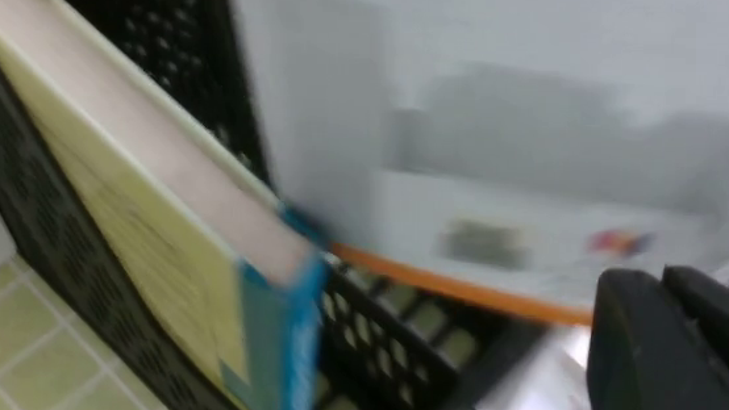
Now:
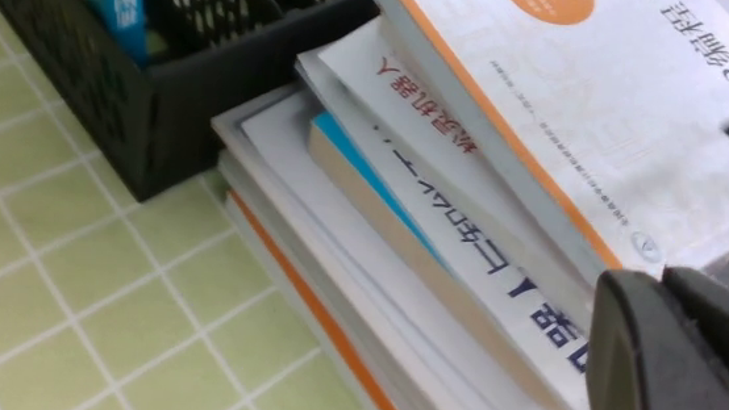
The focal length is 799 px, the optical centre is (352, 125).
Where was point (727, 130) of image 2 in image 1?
out of view
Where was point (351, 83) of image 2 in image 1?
out of view
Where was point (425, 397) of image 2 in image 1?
out of view
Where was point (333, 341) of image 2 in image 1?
out of view
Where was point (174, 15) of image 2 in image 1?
hidden
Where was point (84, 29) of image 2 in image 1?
out of view
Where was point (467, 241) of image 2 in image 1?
out of view
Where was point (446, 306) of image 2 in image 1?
out of view
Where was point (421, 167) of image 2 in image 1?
out of view
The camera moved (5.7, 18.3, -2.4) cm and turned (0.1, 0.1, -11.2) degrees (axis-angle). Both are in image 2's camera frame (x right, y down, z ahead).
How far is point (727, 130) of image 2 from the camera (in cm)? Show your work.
Match in image 1: out of view, so can't triangulate
Estimated depth ≈ 37.9 cm
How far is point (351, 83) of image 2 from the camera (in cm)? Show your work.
Match in image 1: out of view, so can't triangulate
Estimated depth ≈ 39.0 cm
